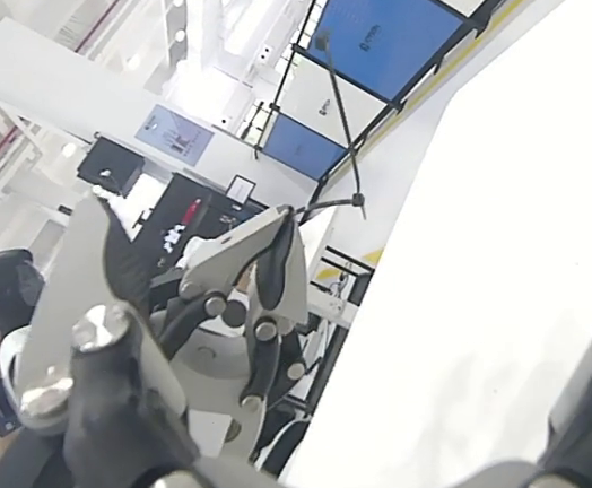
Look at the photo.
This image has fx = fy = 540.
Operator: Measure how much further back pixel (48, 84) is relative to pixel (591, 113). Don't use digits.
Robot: one hundred ninety-nine inches
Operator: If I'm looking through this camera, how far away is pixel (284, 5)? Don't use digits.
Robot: two hundred fifty-six inches
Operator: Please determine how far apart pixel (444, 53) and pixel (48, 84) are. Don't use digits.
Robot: one hundred sixty-one inches
